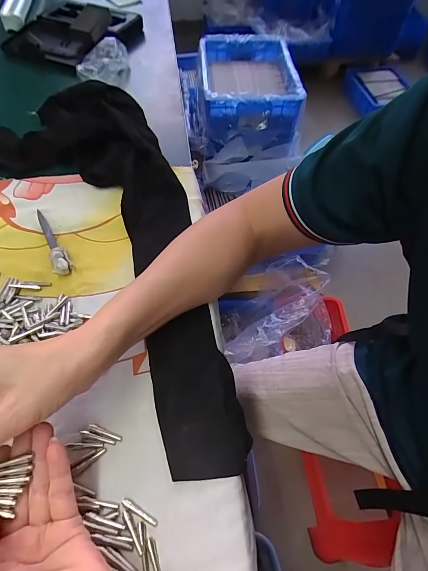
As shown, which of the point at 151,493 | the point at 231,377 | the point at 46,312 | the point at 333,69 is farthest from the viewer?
the point at 333,69

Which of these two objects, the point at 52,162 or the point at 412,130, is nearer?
the point at 412,130

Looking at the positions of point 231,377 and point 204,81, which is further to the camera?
point 204,81

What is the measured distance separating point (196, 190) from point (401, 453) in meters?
0.425

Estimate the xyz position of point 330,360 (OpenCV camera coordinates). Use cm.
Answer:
(18.3, 11.8, 50.3)

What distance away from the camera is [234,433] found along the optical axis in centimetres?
26.1

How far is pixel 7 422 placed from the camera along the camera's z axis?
0.615 ft

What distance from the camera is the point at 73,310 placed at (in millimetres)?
321

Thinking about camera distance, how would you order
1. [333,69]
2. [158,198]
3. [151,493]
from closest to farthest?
[151,493] → [158,198] → [333,69]

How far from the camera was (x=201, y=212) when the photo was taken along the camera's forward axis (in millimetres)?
396

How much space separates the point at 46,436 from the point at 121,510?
0.260 ft

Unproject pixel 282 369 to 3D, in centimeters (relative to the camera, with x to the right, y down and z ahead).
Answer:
(11.6, 14.3, 54.5)

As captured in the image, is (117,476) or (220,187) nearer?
(117,476)

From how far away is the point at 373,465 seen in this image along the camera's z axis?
47.1 cm

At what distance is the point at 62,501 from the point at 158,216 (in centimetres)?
28.0

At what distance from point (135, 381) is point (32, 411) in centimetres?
9.9

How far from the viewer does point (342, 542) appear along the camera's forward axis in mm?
665

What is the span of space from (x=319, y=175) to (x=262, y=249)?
0.094 meters

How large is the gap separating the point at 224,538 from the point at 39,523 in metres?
0.124

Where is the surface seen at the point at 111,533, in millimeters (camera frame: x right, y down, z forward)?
(-71, 172, 223)

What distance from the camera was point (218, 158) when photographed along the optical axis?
1039mm

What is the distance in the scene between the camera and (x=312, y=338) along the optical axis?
1.046m

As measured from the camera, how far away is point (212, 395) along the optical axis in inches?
10.69
